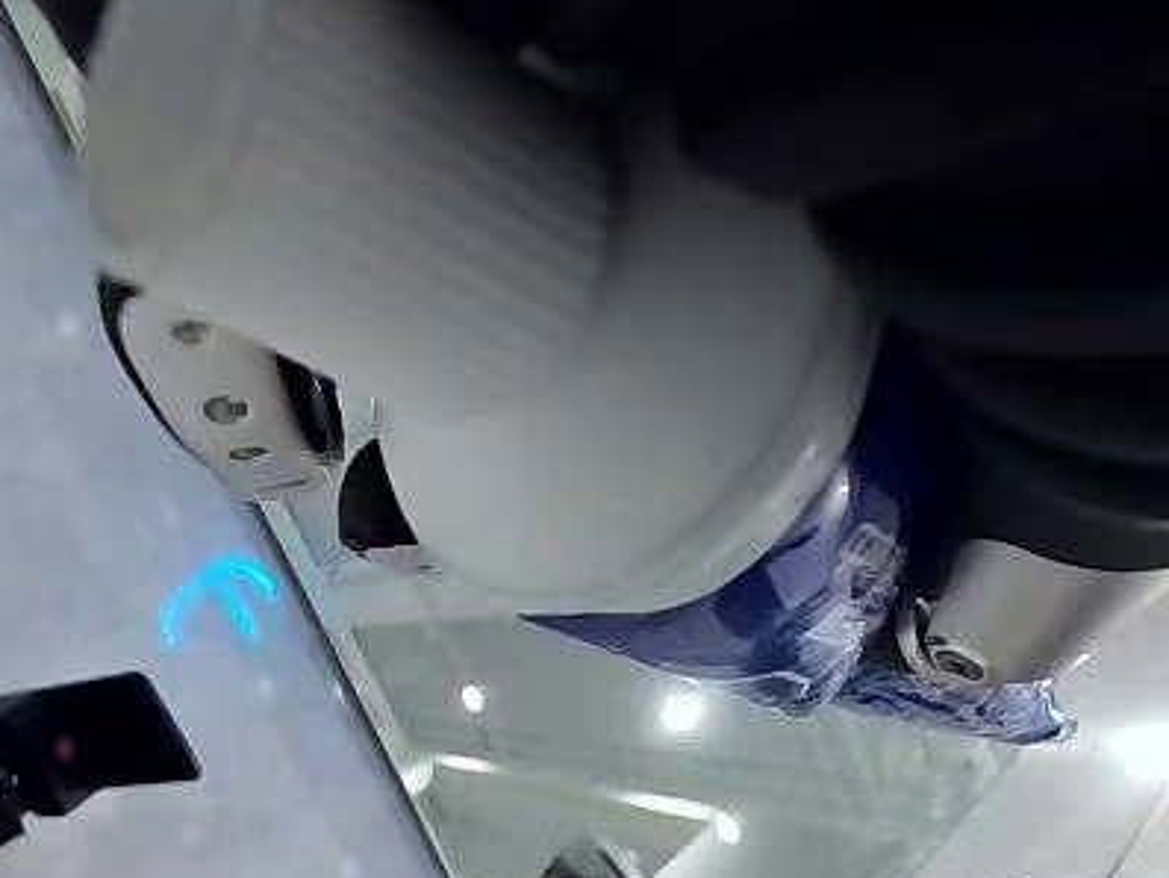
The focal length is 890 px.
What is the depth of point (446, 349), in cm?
6.6
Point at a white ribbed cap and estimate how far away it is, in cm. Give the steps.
Position in the image: (316, 163)
Edge pixels: (261, 341), (419, 8)
Size in the image = sqrt((419 - 261)^2 + (341 - 8)^2) = 369 px
True size: about 2.4 cm
Distance from the camera = focal length * true size / size in the image = 890 * 2.4 / 369 = 5.8 cm
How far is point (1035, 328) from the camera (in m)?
0.051
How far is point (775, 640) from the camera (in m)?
0.104
